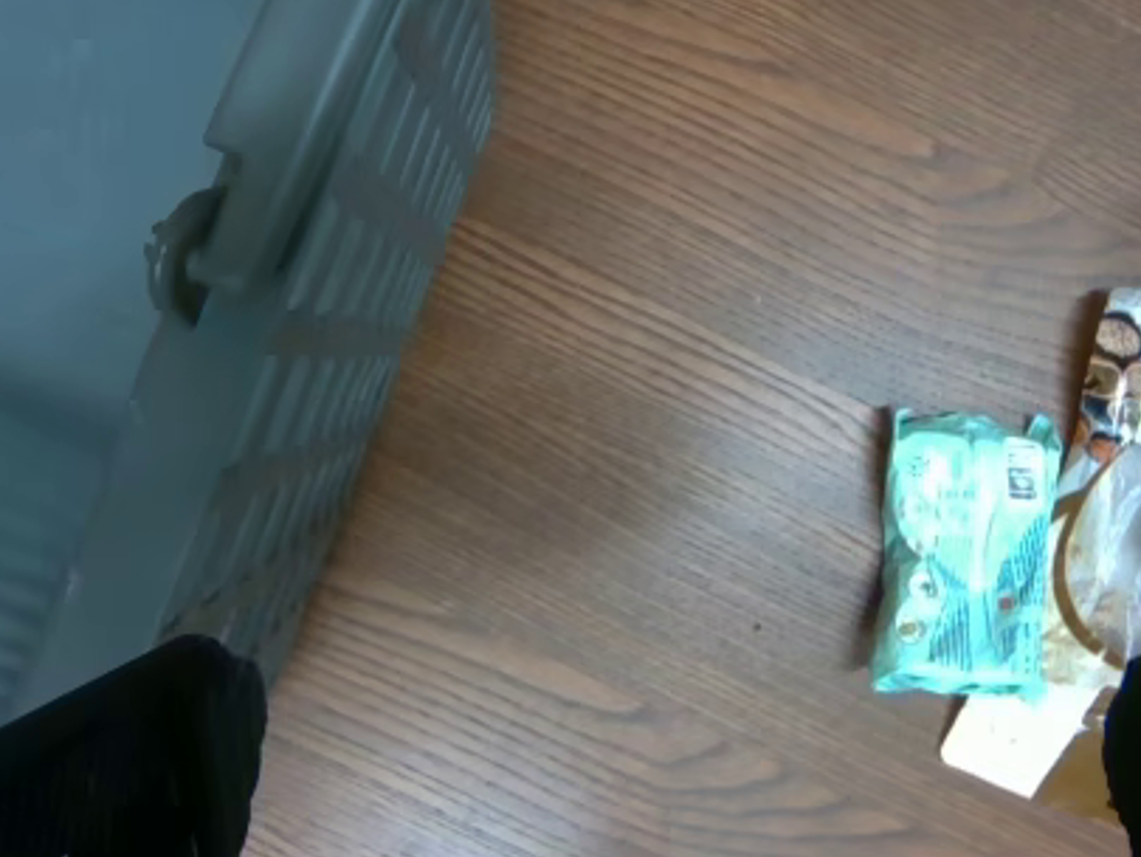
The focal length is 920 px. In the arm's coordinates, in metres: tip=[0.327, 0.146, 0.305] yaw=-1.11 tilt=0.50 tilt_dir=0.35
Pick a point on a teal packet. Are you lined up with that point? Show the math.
Teal packet: at (973, 469)
Going straight down, the gripper lands at: (630, 473)
Gap right in the picture ≈ 0.146 m
Gap up in the picture ≈ 0.004 m
Picture right, in the arm's axes = (cos(yaw), sin(yaw)) = (cos(-1.11), sin(-1.11)) = (0.445, -0.896)
Picture up, in the arm's axes = (-sin(yaw), cos(yaw)) = (0.896, 0.445)
Move = gap right × picture right + gap up × picture up = 0.146 × (0.445, -0.896) + 0.004 × (0.896, 0.445) = (0.069, -0.129) m
New position = tip + move = (0.327, 0.146) + (0.069, -0.129) = (0.396, 0.017) m
Distance to move = √(0.069² + (-0.129)²) = 0.146 m
Lined up (within 0.02 m)? 0.146 ≥ 0.02, so no
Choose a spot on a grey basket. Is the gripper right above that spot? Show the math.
Grey basket: at (71, 412)
Going straight down, the gripper lands at: (630, 473)
Gap right in the picture ≈ -0.230 m
Gap up in the picture ≈ 0.025 m
Picture right, in the arm's axes = (cos(yaw), sin(yaw)) = (cos(-1.11), sin(-1.11)) = (0.445, -0.896)
Picture up, in the arm's axes = (-sin(yaw), cos(yaw)) = (0.896, 0.445)
Move = gap right × picture right + gap up × picture up = -0.230 × (0.445, -0.896) + 0.025 × (0.896, 0.445) = (-0.080, 0.217) m
New position = tip + move = (0.327, 0.146) + (-0.080, 0.217) = (0.247, 0.363) m
Distance to move = √((-0.080)² + 0.217²) = 0.231 m
Lined up (within 0.02 m)? 0.231 ≥ 0.02, so no
